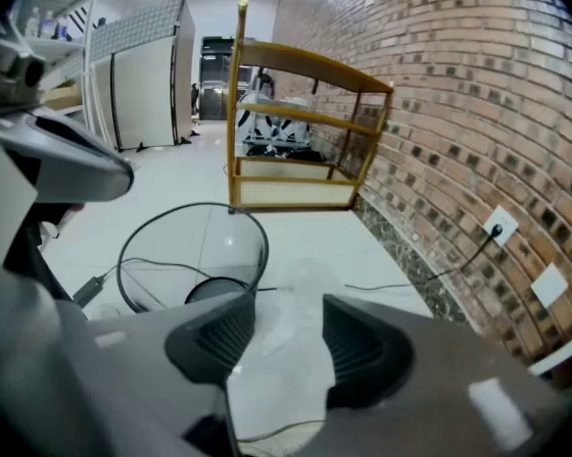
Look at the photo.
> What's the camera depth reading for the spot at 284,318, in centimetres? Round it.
39 cm
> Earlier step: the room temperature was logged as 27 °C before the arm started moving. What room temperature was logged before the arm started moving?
The logged room temperature was 27 °C.
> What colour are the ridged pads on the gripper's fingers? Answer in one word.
Black
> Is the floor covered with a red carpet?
No, it's a pale, smooth floor.
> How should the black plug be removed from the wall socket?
Grip the plug itself, not the cord.
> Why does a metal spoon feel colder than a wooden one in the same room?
Metal conducts heat away from your hand faster than wood does.
